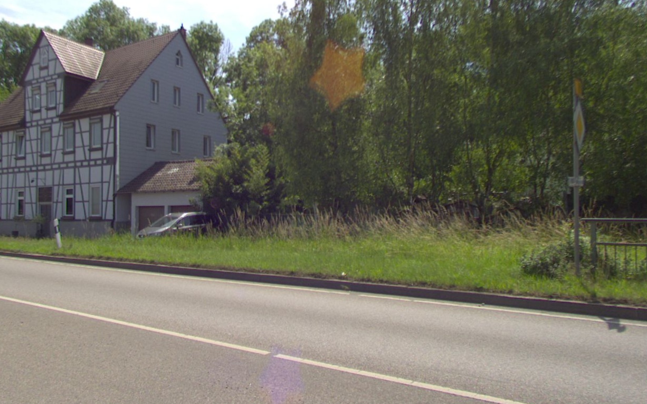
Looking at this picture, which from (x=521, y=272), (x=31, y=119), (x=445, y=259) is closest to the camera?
(x=521, y=272)

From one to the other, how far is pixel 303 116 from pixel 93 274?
10.3m

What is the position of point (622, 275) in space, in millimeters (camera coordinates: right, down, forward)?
(4463, 1074, 8691)

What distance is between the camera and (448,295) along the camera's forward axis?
8.41 meters

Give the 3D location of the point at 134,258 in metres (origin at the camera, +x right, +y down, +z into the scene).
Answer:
(-4.71, 1.37, 12.67)

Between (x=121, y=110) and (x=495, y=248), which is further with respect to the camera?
(x=121, y=110)

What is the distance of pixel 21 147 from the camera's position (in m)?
37.9

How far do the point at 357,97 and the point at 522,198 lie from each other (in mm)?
7396

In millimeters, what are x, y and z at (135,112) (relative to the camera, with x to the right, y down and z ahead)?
(-12124, -5660, 32772)

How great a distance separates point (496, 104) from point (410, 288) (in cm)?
1127

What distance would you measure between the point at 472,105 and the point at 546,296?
14439 millimetres

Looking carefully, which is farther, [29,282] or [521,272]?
[29,282]

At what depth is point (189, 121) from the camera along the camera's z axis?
123ft

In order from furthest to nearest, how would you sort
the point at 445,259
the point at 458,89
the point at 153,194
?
the point at 153,194 → the point at 458,89 → the point at 445,259

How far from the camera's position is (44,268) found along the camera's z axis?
12.8 m

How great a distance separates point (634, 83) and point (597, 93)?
1246 mm

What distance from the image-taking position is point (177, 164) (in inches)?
1302

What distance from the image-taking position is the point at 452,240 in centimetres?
1276

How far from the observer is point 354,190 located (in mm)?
22543

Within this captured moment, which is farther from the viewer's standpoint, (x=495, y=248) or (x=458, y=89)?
(x=458, y=89)

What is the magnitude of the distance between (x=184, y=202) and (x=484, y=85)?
55.5ft

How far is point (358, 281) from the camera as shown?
9.27 metres

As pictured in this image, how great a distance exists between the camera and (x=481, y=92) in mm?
21225
